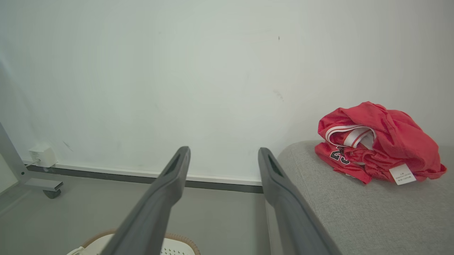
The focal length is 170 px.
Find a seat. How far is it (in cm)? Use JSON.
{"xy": [354, 213], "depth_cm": 25.7}
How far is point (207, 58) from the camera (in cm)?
53.5
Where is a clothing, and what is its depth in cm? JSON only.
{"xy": [377, 141], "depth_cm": 28.7}
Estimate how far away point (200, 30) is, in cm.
50.2
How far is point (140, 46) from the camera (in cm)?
54.0
